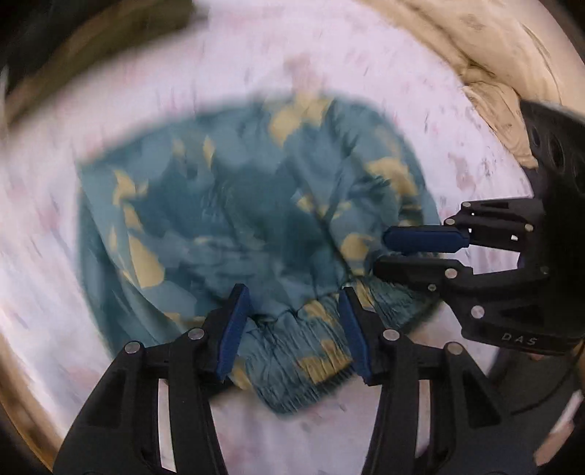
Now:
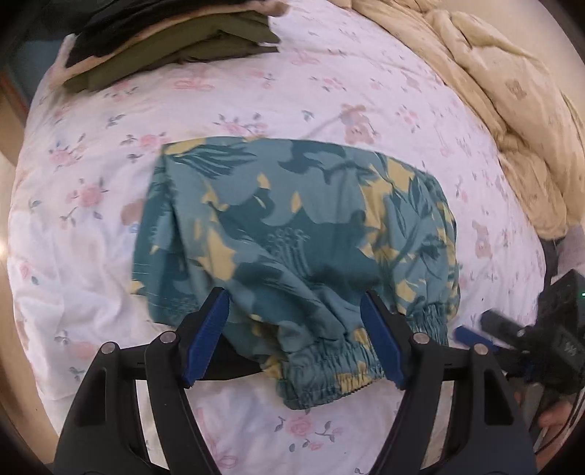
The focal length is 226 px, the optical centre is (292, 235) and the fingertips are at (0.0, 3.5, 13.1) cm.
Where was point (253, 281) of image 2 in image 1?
[185, 276]
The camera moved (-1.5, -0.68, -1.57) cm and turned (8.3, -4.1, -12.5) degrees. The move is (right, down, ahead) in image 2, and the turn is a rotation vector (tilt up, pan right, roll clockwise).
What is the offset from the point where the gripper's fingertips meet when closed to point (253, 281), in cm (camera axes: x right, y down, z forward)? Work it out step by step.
Match in image 1: (185, 276)
Lens distortion: too large to triangulate
Estimated depth ≈ 12.0 cm
Right of the camera = (x - centre x) × depth / focal length = (253 - 292) × 12.0 / 226 = -2.1 cm
Down from the camera = (y - centre y) × depth / focal length = (281 - 235) × 12.0 / 226 = 2.4 cm
From the fingertips = (right, down, depth) - fingertips = (-2.1, 2.4, 12.0) - (0.0, 3.5, 13.1) = (-2.1, -1.1, -1.1) cm
Between the fingers? maybe
